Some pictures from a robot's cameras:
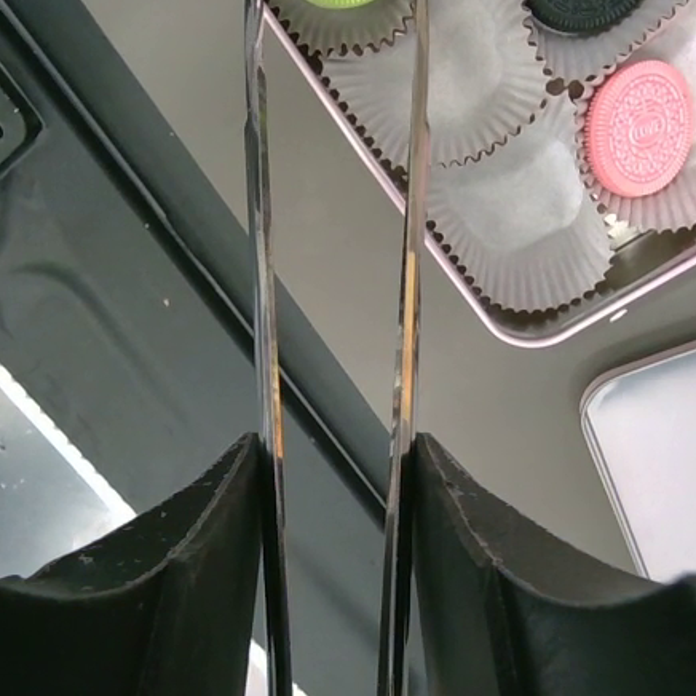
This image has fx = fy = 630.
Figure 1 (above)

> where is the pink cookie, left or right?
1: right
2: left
1
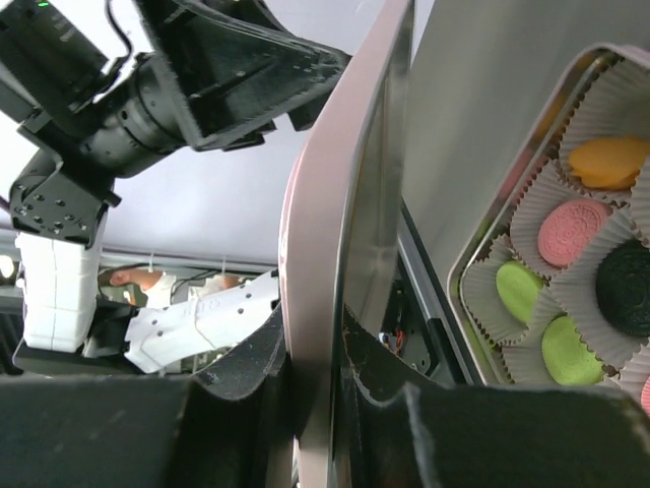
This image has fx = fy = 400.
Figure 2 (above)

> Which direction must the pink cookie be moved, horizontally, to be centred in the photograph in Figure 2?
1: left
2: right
1
